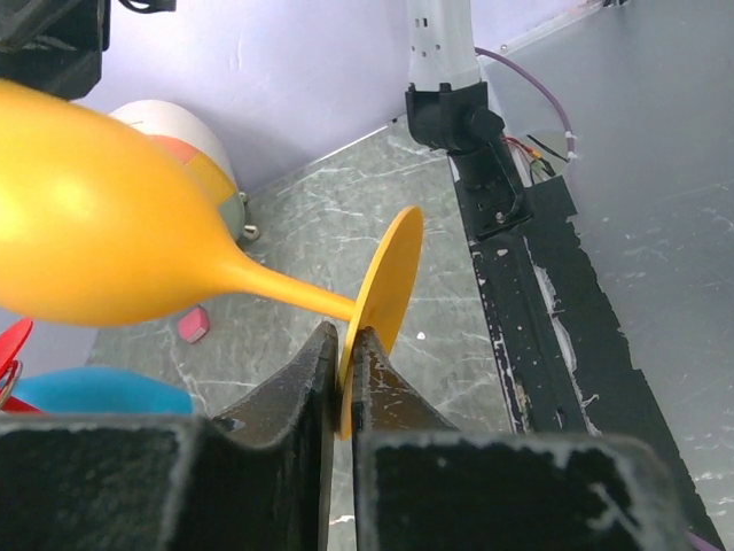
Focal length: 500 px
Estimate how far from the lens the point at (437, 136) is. Its depth is about 53.5 cm.
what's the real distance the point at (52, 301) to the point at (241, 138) I get 80.6 cm.
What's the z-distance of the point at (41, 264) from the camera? Approximately 14.2 cm.
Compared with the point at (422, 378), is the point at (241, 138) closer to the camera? no
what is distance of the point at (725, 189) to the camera 45.8 cm from the camera.
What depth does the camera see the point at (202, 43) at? It's 77.6 cm away.
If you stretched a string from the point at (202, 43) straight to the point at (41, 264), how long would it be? I get 74.8 cm.
